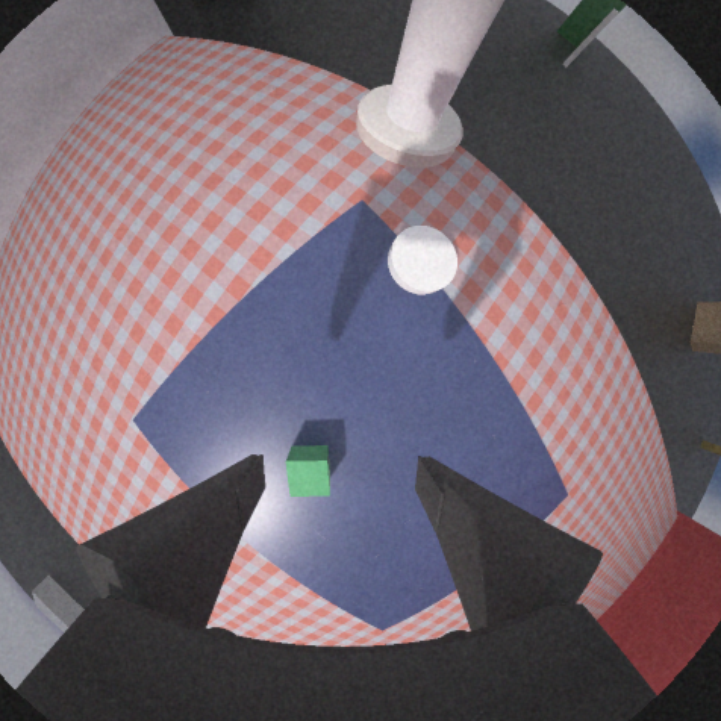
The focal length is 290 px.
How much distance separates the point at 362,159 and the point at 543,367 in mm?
231

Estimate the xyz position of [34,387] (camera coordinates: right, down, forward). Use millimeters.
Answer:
(-378, 30, 173)

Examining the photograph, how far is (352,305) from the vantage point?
7.85 inches

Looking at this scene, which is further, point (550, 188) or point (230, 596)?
point (550, 188)

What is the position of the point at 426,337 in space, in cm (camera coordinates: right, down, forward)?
(4.8, -1.7, 20.6)

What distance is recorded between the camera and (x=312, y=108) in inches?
7.18

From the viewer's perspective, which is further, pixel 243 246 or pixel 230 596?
pixel 230 596

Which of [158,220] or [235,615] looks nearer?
[158,220]

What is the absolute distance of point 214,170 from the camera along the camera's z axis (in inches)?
7.10

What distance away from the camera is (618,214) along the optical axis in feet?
2.902

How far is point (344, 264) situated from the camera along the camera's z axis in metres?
0.196

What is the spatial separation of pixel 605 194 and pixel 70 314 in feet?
5.958

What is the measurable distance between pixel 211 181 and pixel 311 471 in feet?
0.789

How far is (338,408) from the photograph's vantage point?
0.204 m

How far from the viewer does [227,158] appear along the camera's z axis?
0.592 feet

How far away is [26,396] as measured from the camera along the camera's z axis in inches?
6.74

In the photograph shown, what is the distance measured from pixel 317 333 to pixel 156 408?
149 mm
